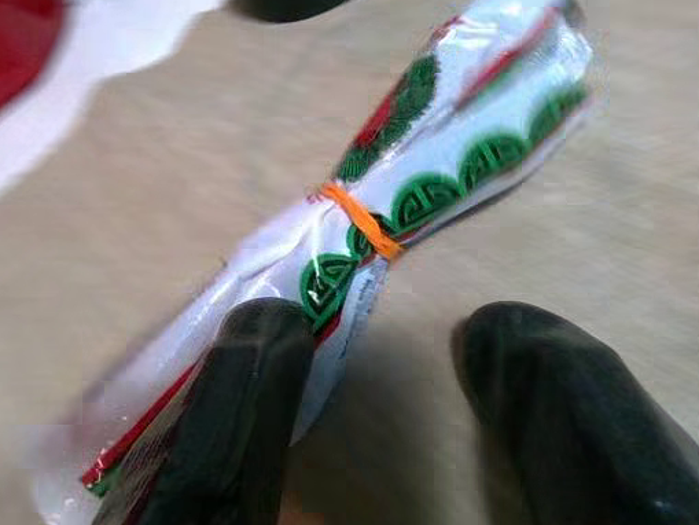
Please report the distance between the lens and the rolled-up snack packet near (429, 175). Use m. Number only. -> 0.120
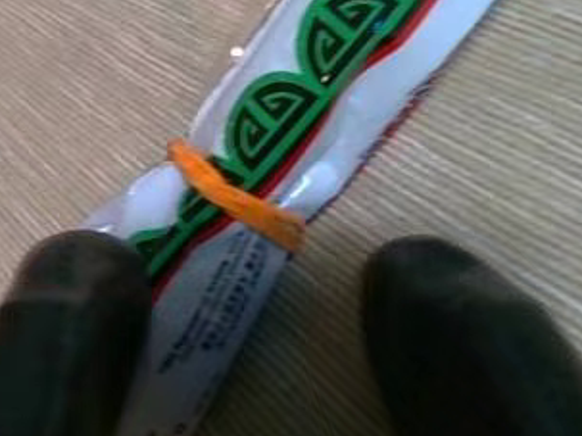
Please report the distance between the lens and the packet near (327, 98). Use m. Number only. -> 0.111
